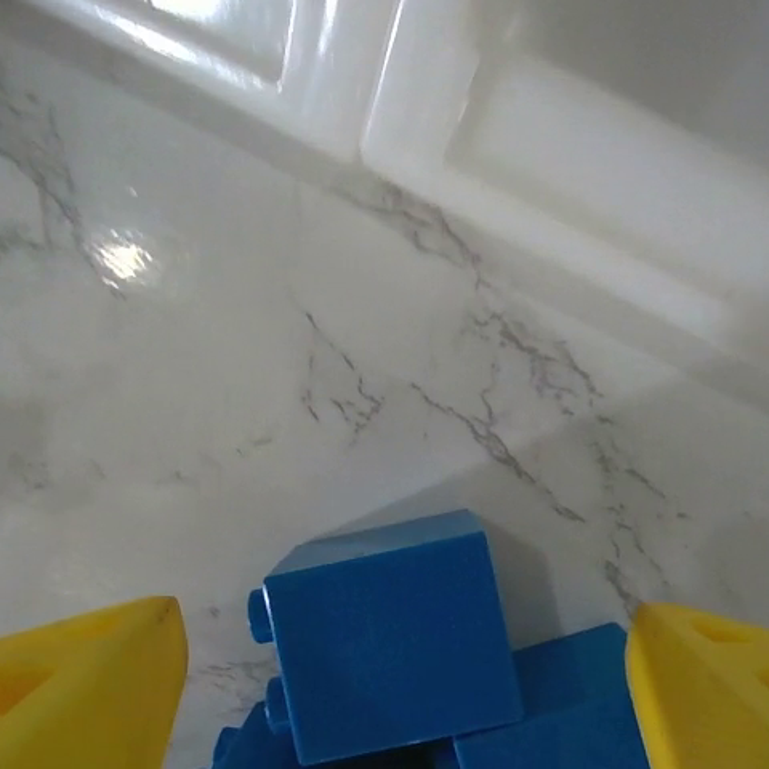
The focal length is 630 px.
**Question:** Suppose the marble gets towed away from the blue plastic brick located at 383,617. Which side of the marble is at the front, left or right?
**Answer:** Left.

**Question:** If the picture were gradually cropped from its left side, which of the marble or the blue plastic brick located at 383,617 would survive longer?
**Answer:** The blue plastic brick.

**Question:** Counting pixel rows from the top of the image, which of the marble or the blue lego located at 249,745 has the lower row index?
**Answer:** The marble.

